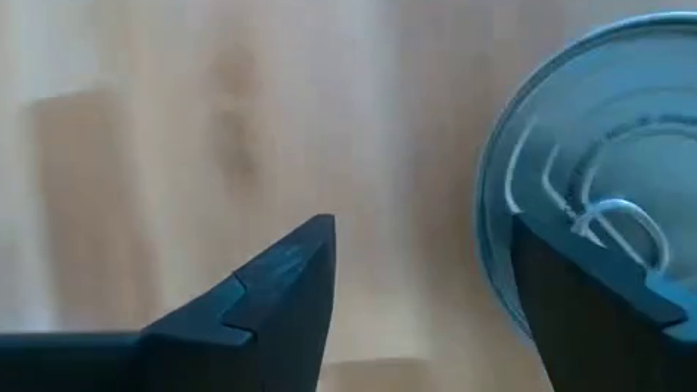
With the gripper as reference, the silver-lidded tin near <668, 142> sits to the right.
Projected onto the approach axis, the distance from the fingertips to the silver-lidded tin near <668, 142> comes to 2.7 centimetres.
